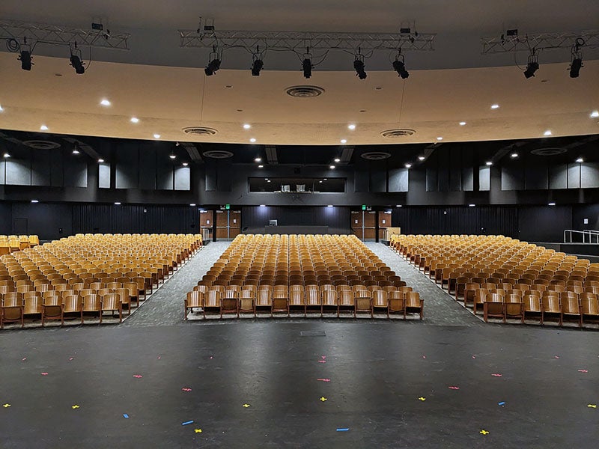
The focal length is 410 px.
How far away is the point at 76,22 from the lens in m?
6.91

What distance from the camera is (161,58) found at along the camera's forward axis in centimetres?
784

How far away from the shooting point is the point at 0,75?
835 centimetres

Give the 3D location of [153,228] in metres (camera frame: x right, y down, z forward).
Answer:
(-8.60, 0.24, 24.28)

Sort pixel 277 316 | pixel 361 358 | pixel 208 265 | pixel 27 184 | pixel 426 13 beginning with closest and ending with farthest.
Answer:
pixel 361 358, pixel 426 13, pixel 277 316, pixel 208 265, pixel 27 184

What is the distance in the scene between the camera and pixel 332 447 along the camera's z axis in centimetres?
333

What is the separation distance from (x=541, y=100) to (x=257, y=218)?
17.1 m

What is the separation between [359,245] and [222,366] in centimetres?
1182

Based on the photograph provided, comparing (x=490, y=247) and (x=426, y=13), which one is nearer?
(x=426, y=13)

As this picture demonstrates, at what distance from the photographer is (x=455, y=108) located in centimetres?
1081

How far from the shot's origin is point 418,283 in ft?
38.7

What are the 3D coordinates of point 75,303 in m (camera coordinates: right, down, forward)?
(-4.18, 1.48, 7.73)

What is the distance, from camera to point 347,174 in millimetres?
23031

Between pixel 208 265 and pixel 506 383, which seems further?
pixel 208 265

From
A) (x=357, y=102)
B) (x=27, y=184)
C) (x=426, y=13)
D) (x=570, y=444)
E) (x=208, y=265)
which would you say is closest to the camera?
(x=570, y=444)

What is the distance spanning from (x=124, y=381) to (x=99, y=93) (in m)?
7.37

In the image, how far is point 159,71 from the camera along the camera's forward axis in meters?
8.28

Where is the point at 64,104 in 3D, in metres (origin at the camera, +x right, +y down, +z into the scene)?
(-5.92, -3.02, 10.39)

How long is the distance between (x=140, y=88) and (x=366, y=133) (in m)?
8.03

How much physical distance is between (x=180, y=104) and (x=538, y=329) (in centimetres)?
929

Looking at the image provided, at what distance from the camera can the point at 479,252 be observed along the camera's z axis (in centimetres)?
1412

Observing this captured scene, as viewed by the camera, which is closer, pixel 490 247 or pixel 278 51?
pixel 278 51

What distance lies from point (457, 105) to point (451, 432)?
891cm
